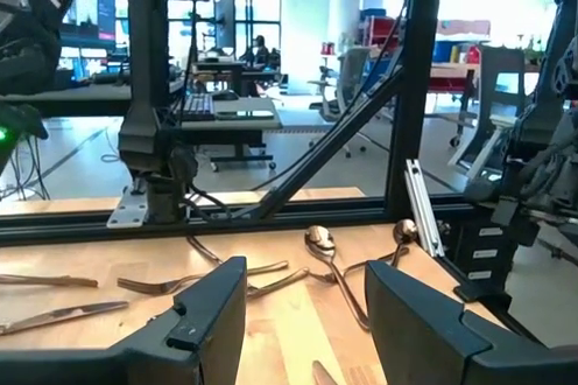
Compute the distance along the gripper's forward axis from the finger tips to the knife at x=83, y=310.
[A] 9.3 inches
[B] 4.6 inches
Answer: [A]
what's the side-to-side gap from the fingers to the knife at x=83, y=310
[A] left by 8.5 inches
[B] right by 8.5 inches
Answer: [A]
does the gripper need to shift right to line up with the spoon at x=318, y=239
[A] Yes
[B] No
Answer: [A]
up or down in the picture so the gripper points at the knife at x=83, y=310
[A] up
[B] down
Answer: [B]
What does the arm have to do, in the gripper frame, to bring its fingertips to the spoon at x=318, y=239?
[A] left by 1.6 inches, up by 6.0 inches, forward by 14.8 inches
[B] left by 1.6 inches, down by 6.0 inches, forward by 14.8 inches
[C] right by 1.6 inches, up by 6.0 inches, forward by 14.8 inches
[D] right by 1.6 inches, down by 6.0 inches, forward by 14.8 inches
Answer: [D]
